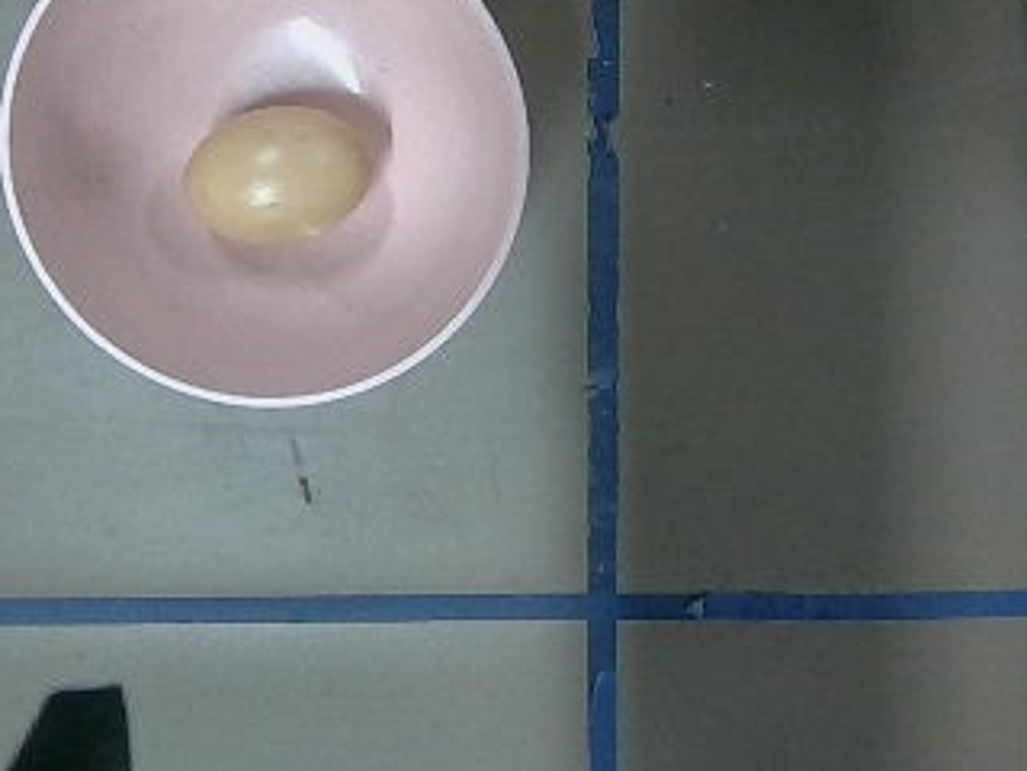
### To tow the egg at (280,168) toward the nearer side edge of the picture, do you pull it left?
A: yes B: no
A: yes

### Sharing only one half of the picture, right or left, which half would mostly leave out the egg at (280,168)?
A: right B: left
A: right

